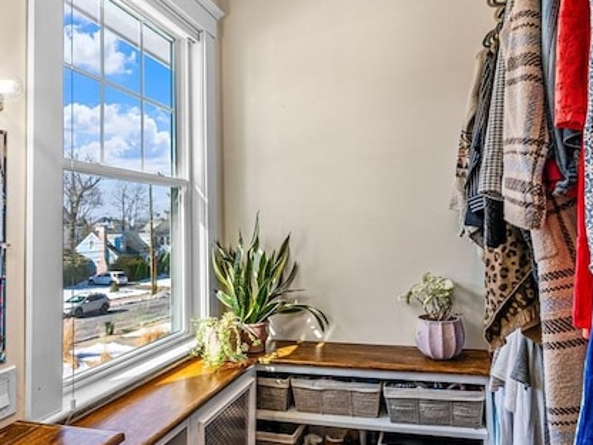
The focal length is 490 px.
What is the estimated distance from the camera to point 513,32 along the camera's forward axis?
113 cm

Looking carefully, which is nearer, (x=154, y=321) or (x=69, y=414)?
(x=69, y=414)

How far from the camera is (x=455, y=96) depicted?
250cm

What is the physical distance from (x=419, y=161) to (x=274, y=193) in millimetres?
779

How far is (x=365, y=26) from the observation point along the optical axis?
261 centimetres

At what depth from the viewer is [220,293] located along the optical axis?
246cm

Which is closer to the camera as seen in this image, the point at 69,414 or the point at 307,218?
the point at 69,414

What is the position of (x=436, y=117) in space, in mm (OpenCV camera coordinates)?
(697, -524, 2513)

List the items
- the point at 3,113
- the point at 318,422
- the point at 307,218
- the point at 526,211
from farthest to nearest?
the point at 307,218
the point at 318,422
the point at 3,113
the point at 526,211

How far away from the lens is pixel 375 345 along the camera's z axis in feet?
8.33

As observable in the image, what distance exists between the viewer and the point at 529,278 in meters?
1.31

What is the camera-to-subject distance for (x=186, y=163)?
2547mm

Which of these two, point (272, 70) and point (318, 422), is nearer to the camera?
point (318, 422)

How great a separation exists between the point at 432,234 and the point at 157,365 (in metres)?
1.46

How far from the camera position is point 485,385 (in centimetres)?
211

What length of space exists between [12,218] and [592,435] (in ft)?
4.82

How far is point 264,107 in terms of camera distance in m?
2.74

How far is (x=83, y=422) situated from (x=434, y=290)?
1.59m

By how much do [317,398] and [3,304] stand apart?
1430 mm

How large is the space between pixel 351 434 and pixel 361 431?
2.4 inches

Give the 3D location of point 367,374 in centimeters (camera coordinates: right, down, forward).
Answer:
(31, 68, 222)

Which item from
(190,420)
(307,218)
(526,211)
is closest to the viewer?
(526,211)

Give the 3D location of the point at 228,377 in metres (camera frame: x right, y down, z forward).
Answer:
(-0.28, 0.64, 2.02)
